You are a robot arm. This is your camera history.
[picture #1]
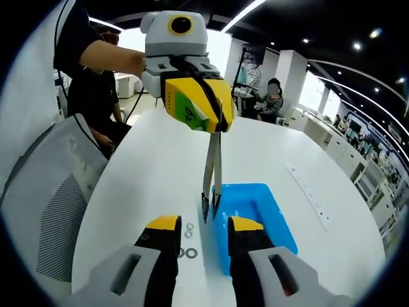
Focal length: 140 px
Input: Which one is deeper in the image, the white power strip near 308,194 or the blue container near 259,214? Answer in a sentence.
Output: The white power strip is the farther one.
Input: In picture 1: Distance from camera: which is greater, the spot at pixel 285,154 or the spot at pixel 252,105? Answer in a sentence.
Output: The spot at pixel 252,105 is farther.
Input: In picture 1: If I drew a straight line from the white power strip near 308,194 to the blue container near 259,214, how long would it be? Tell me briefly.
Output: Best guess: 226 mm.
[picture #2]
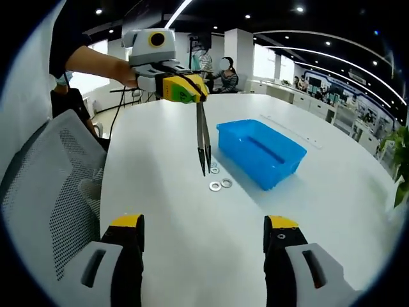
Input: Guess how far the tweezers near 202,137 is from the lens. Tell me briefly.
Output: Roughly 154 mm.
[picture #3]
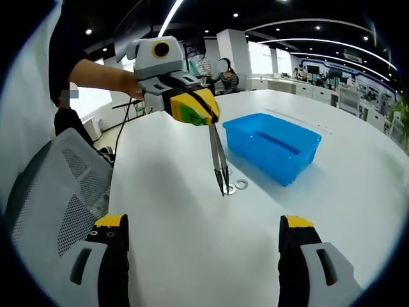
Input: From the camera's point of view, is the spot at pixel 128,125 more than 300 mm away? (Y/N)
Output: Y
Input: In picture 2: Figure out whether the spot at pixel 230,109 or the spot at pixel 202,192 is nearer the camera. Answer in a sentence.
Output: Pretty sure it's the spot at pixel 202,192.
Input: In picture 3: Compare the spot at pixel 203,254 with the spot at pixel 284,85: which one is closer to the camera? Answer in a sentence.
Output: I'd say the spot at pixel 203,254.
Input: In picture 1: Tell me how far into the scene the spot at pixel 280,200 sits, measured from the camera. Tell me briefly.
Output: About 292 mm.
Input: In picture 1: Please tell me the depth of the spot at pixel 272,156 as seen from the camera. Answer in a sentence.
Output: The spot at pixel 272,156 sits about 468 mm away.
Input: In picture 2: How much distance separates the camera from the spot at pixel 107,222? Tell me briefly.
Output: 140 mm from the camera.
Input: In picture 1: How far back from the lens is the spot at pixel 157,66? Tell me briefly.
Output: About 105 mm from the camera.
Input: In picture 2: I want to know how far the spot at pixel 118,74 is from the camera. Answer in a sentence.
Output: It's roughly 188 mm from the lens.
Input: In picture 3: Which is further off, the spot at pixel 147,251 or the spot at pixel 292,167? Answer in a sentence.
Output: My answer is the spot at pixel 292,167.
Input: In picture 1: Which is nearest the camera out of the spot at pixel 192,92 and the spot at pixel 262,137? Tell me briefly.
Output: Should be the spot at pixel 192,92.
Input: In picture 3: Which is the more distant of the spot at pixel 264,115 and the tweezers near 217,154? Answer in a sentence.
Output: The spot at pixel 264,115 sits farther back.
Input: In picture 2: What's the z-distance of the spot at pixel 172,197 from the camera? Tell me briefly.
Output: 192 mm.
